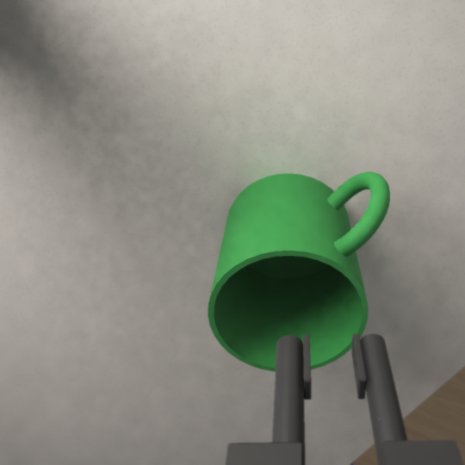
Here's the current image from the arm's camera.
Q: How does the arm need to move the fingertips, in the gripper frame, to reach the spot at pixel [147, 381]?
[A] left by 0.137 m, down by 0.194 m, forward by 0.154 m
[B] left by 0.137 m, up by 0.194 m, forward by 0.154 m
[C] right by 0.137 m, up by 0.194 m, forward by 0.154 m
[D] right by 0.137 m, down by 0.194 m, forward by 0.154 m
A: [A]
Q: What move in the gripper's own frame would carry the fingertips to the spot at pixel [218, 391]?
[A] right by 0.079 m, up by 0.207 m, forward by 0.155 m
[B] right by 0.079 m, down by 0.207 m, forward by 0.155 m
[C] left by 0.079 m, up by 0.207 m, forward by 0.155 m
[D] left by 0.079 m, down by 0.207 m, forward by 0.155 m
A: [D]
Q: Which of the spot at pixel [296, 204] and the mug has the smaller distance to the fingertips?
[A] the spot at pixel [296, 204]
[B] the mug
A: [A]
